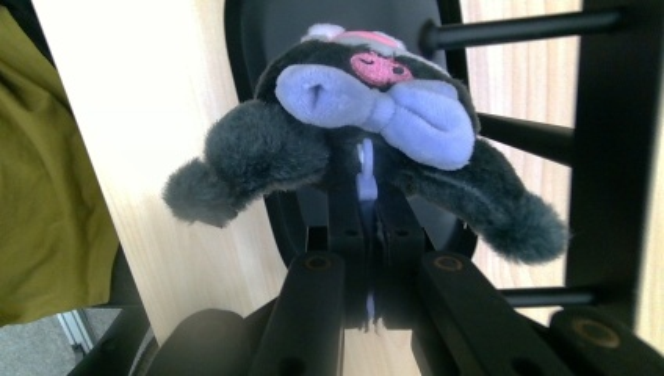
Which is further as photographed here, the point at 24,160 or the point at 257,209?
the point at 24,160

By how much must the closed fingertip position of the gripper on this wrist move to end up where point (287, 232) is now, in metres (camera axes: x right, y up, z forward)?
(-0.046, -0.031, 0.175)

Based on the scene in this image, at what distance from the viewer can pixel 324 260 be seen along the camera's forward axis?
0.238ft

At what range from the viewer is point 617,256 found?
0.08 meters

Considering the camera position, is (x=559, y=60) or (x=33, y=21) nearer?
(x=559, y=60)

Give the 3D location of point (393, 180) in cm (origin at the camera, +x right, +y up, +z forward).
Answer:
(2.0, 0.2, 11.0)

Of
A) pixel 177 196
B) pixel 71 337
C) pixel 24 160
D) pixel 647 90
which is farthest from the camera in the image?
pixel 71 337

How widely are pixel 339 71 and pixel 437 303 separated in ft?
0.18

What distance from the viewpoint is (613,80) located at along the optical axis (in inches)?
2.99

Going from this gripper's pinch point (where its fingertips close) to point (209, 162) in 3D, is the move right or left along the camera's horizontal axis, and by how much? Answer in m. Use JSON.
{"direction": "left", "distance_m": 0.041}

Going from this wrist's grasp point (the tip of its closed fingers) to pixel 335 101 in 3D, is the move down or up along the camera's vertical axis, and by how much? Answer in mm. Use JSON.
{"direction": "up", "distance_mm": 27}

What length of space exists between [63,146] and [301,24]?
10.66 inches

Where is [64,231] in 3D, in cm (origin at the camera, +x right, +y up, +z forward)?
(-27.8, -4.6, 35.3)

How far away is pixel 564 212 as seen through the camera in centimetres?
26.8

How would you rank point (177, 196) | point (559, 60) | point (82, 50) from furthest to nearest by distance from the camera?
1. point (82, 50)
2. point (559, 60)
3. point (177, 196)

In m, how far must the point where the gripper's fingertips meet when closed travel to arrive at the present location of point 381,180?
0.01

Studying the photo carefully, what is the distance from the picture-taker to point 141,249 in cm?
31.2

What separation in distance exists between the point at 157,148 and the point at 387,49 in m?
0.25

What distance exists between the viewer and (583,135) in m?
0.09

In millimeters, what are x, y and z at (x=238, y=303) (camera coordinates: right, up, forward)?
(-87, -108, 318)

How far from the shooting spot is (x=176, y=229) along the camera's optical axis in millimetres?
302

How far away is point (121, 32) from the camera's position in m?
0.26

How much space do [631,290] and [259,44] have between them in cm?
24.6

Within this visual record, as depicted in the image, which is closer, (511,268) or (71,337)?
(511,268)

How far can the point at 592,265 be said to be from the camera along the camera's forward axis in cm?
7.8

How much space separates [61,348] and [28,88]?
1.42 m
